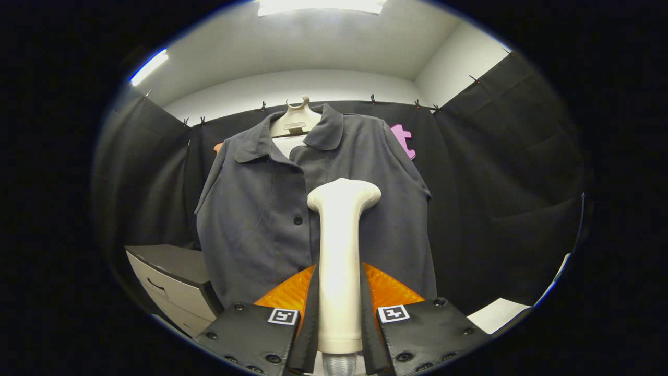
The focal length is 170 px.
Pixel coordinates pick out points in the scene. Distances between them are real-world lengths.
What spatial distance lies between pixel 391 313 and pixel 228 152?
0.416m

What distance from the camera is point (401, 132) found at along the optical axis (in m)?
1.026

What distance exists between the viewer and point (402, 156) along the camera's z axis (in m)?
0.291

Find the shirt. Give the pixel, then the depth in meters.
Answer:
[261, 209], 0.276 meters

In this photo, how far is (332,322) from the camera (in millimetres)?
73

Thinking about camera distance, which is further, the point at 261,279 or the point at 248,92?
the point at 248,92

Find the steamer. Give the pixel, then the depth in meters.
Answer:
(340, 250), 0.122 meters

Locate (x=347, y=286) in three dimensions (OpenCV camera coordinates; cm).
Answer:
(0.6, 6.9, 9.7)

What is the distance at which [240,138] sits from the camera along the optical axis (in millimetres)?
335

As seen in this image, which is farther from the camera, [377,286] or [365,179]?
[365,179]

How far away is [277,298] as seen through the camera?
0.081 m

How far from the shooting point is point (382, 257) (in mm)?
253

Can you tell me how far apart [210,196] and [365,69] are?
2465 mm

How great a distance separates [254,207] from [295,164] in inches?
4.52

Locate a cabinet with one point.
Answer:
(172, 277)

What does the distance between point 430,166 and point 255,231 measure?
42.68 inches

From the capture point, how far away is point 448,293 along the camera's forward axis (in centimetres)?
82.3

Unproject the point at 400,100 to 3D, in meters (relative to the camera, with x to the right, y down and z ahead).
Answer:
(0.745, -1.294, 1.640)

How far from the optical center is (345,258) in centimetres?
11.7

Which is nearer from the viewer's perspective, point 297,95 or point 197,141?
point 197,141
